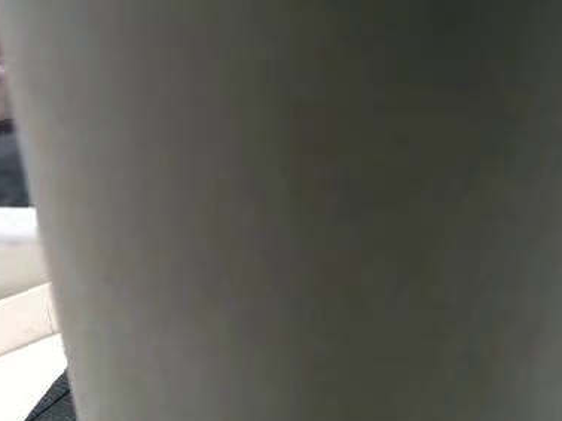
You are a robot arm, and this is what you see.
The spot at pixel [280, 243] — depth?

It's roughly 1.9 inches from the lens.

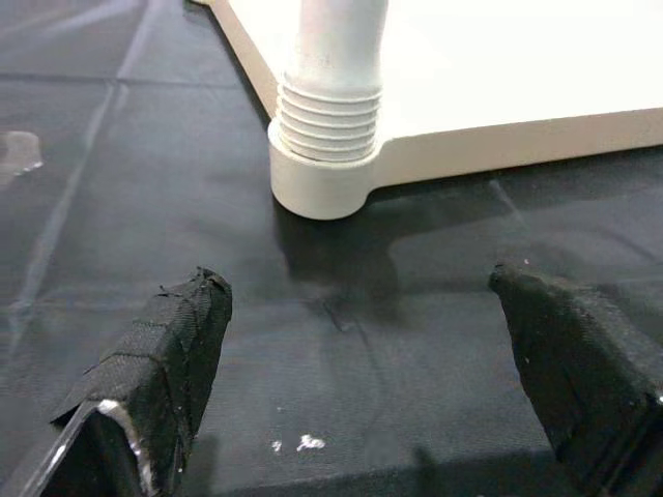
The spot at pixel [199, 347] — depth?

It's roughly 3.1 inches from the lens.

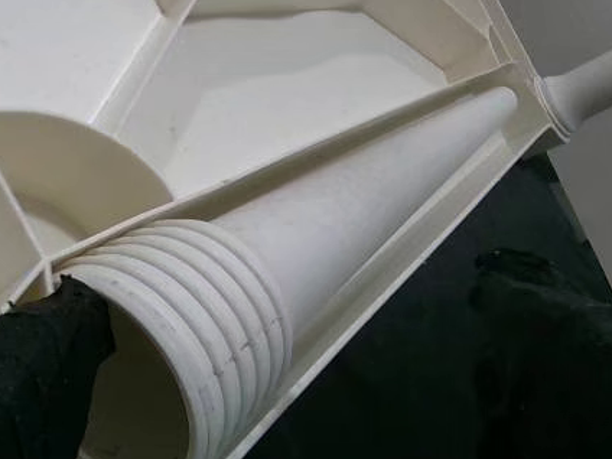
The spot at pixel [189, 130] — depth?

It's roughly 6.8 inches from the lens.

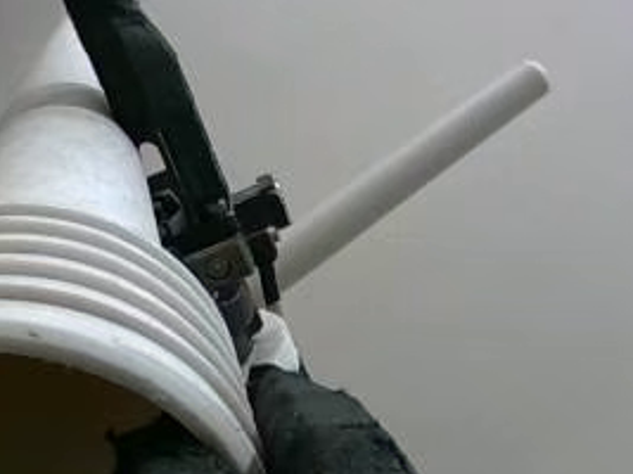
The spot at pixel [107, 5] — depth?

It's roughly 8.4 inches from the lens.

